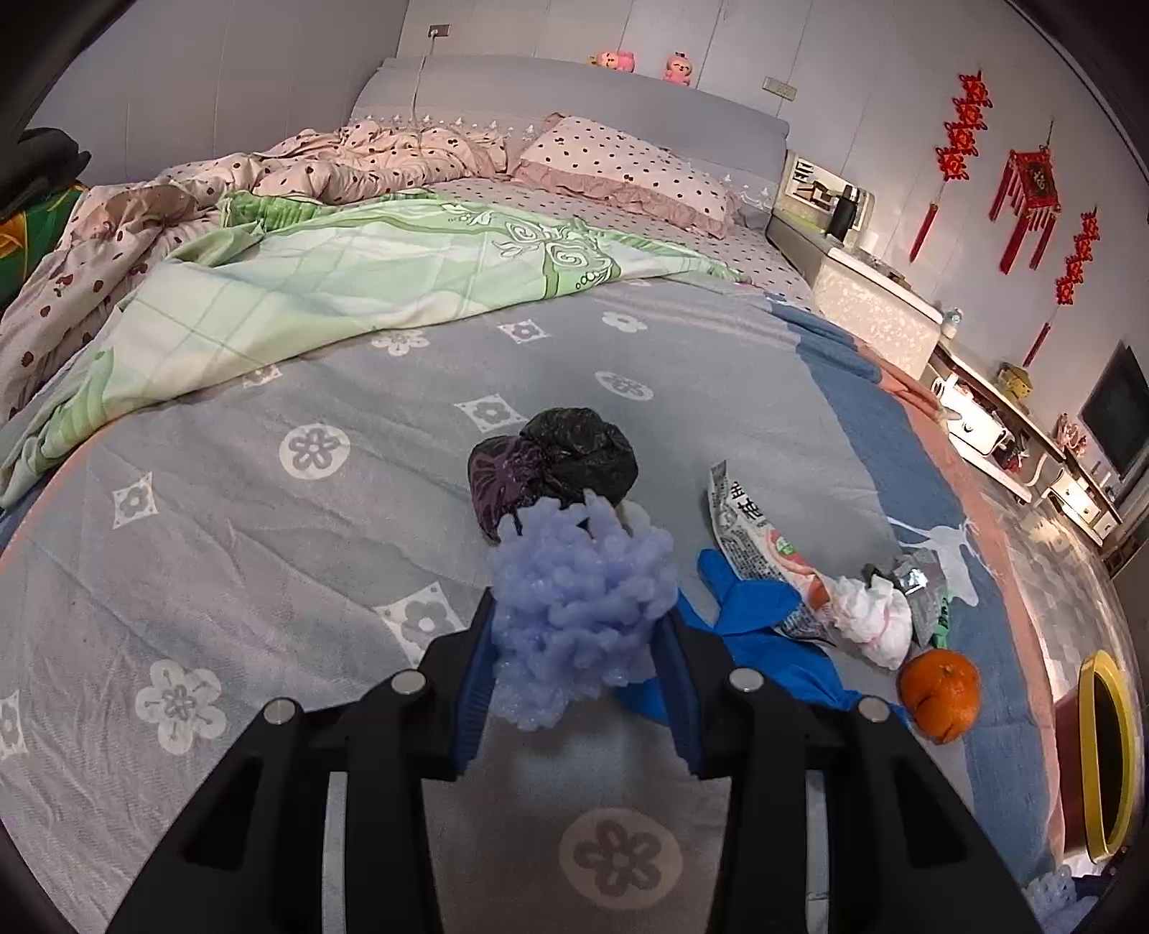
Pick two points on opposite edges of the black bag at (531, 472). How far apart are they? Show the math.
Actual size ≈ 7.9 cm
Edge pixels: (470, 491), (629, 443)
Apparent size = √((629 − 470)² + (491 − 443)²) = 166 px
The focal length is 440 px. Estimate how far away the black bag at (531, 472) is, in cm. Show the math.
Depth = focal length × actual size ÷ apparent size = 440 × 7.9 ÷ 166 = 20.9 cm
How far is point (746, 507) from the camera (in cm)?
24.5
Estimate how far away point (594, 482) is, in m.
0.194
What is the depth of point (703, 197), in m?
1.168
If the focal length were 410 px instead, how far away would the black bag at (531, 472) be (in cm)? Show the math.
Depth = focal length × actual size ÷ apparent size = 410 × 7.9 ÷ 166 = 19.5 cm
